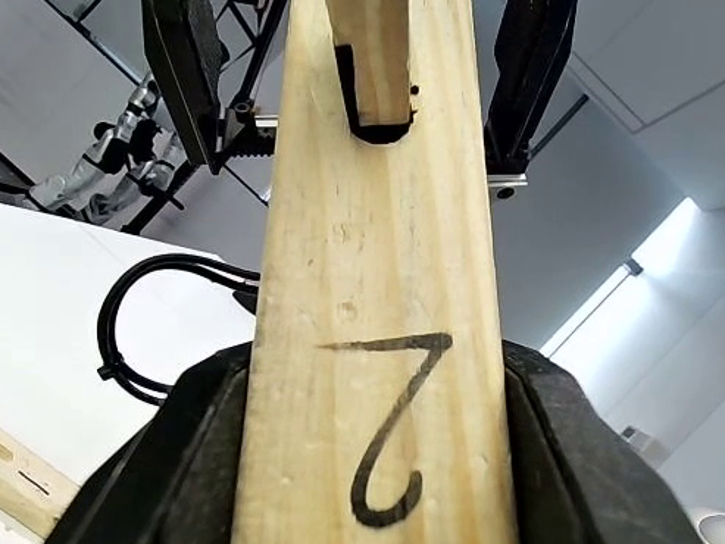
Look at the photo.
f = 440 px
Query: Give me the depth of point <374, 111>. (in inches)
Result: Its depth is about 3 in.
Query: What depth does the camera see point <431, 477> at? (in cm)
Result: Roughly 6 cm.
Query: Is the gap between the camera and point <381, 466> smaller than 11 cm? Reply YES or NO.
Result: YES
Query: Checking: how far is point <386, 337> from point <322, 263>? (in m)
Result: Just about 0.02 m.
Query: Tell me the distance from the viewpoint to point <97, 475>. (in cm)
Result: That's 6 cm.
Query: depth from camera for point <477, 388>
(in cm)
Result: The camera is 7 cm from point <477, 388>.
